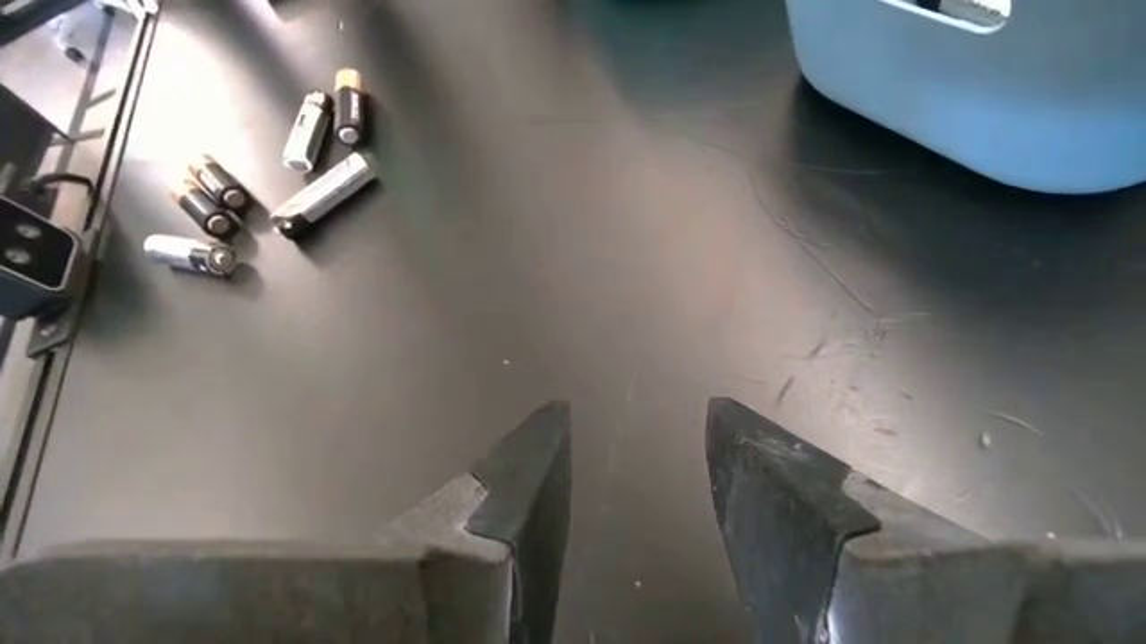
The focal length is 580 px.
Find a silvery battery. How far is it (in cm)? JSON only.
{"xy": [344, 179], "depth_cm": 26.0}
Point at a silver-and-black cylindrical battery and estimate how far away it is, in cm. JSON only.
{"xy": [308, 133], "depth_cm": 28.8}
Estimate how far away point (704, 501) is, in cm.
15.9
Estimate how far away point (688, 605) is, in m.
0.149
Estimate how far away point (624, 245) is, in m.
0.209
